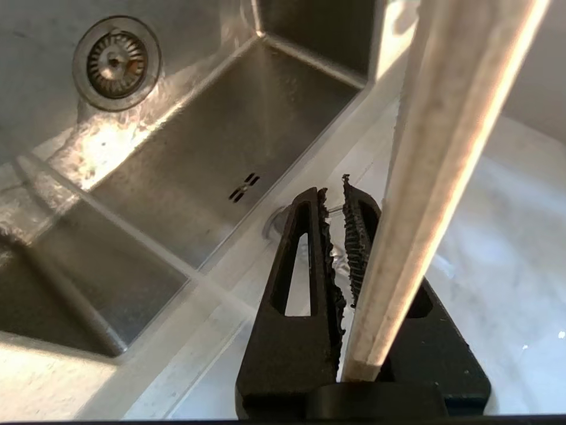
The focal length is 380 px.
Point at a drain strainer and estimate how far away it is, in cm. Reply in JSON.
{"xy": [115, 61], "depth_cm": 45.3}
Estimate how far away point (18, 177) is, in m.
0.43
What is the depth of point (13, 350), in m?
0.27
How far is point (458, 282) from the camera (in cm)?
53.9
